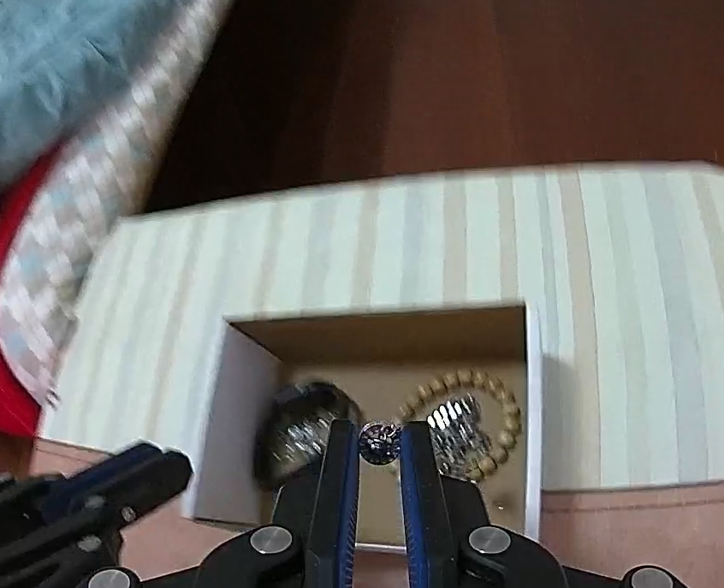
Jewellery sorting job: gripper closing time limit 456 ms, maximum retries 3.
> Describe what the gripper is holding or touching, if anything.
A small, dark, shiny round object is between the gripper's fingertips.
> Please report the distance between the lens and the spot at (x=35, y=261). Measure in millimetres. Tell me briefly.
Close to 508 mm.
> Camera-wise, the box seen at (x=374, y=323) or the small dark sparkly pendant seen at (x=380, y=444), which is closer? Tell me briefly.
The small dark sparkly pendant, it seems.
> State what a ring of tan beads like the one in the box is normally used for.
It is normally worn around the wrist as a bracelet.
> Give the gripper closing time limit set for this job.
The gripper closing time limit is 456 ms.
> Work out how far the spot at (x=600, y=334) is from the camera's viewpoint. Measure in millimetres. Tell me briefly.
292 mm.
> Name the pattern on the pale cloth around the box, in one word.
Stripes
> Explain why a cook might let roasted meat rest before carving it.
Resting helps the meat keep more of its juices when it is cut.
